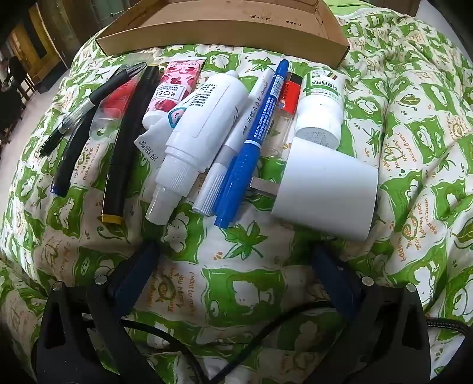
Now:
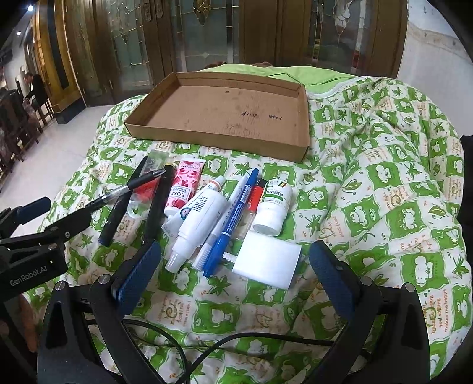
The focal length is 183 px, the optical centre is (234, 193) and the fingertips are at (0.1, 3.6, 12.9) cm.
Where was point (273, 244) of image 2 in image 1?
[338, 158]
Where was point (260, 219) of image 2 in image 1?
[310, 120]
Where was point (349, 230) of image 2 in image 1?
[420, 154]
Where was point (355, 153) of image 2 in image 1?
[396, 73]
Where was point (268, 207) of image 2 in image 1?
[320, 102]
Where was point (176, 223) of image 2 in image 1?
[160, 134]
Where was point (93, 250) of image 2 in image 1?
[47, 206]
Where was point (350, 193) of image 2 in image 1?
[410, 108]
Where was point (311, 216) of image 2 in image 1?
[370, 129]
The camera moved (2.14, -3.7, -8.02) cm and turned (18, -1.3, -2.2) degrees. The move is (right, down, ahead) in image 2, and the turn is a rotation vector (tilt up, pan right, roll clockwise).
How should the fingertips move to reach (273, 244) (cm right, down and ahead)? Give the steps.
Match in image 1: (338, 158)
Lens distortion: too large to triangulate
Depth by eye ≈ 16.4 cm
Right of the camera ≈ 3.6 cm
Down from the camera ≈ 4.8 cm
From the fingertips = (right, down, depth) − fingertips = (3.6, 4.8, 16.4) − (0.1, 3.6, 12.9) = (3.5, 1.2, 3.5) cm
Is that point where the fingertips would close? no
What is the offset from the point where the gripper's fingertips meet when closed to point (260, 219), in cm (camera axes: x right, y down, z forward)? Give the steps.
Match in image 1: (310, 120)
Lens distortion: too large to triangulate
Depth by eye ≈ 18.1 cm
Right of the camera = (x − centre x) × depth / focal length = (260 − 234) × 18.1 / 183 = 2.6 cm
Down from the camera = (y − centre y) × depth / focal length = (219 − 193) × 18.1 / 183 = 2.6 cm
From the fingertips = (right, down, depth) − fingertips = (2.6, 2.6, 18.1) − (0.1, 3.6, 12.9) = (2.5, -1.0, 5.2) cm
Is that point where the fingertips would close? no
